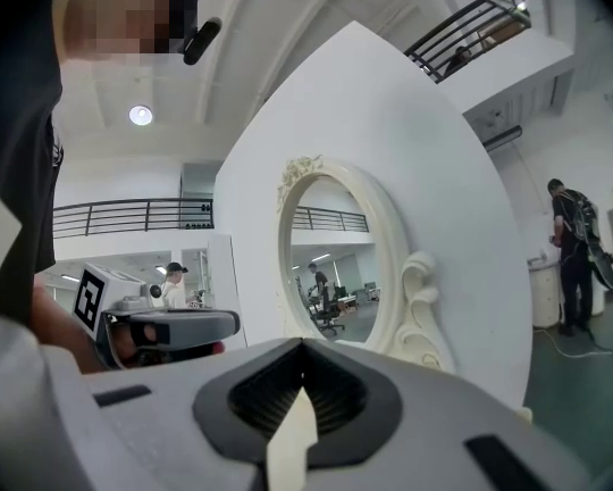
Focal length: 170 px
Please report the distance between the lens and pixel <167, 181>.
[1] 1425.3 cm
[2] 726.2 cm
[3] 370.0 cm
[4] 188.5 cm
[3] 370.0 cm
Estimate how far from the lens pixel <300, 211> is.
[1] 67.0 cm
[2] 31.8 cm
[1] 67.0 cm
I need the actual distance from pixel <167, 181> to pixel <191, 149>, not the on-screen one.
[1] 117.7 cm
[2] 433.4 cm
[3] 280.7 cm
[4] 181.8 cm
[1] 117.7 cm
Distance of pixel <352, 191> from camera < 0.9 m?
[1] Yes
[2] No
[1] Yes
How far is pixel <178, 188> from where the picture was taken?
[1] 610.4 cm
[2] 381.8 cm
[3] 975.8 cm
[2] 381.8 cm
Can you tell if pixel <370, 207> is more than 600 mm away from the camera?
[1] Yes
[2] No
[2] No
